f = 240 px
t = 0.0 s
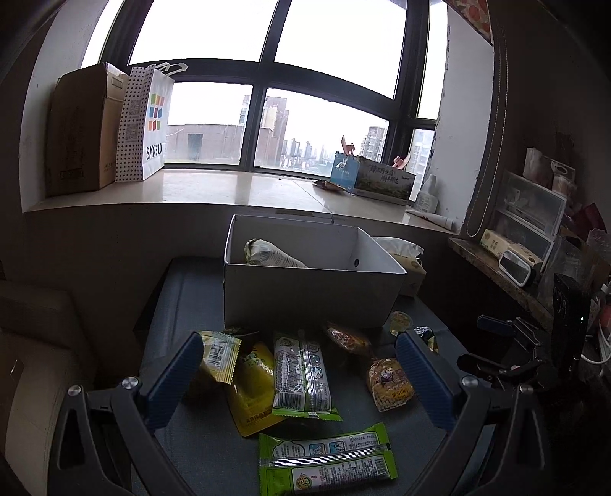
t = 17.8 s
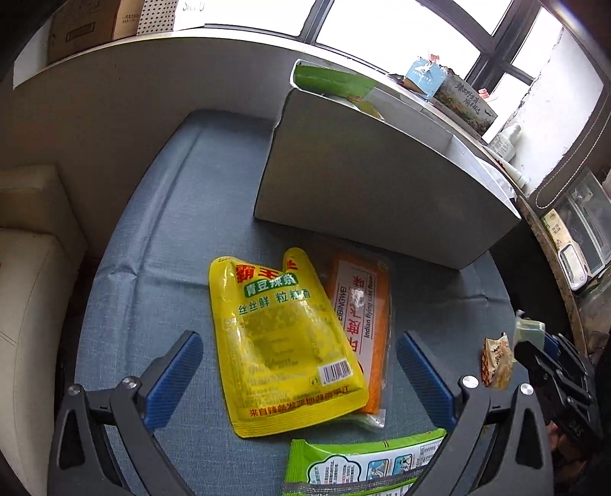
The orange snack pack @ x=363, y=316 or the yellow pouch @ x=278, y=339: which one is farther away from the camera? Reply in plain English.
Between the yellow pouch @ x=278, y=339 and the orange snack pack @ x=363, y=316, the one that lies farther from the camera is the orange snack pack.
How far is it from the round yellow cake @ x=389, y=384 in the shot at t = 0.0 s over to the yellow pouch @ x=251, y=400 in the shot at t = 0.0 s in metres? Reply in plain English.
Going straight from the round yellow cake @ x=389, y=384 in the shot at t = 0.0 s to the yellow pouch @ x=251, y=400 in the shot at t = 0.0 s covers 0.186 m.
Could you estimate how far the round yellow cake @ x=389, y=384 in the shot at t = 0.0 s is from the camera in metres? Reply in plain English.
In camera coordinates, the round yellow cake @ x=389, y=384 in the shot at t = 0.0 s has a depth of 0.281 m.
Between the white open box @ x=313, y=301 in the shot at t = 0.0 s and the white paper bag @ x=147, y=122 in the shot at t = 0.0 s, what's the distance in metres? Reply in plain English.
In the real scene, the white open box @ x=313, y=301 in the shot at t = 0.0 s and the white paper bag @ x=147, y=122 in the shot at t = 0.0 s are separated by 0.758 m, point to point.
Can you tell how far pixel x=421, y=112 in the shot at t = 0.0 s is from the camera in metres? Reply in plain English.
The estimated depth of pixel x=421, y=112 in the shot at t = 0.0 s from the camera is 0.907 m.
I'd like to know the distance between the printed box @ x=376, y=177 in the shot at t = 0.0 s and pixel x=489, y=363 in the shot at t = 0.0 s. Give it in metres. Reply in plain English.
The printed box @ x=376, y=177 in the shot at t = 0.0 s and pixel x=489, y=363 in the shot at t = 0.0 s sit about 0.858 m from each other.
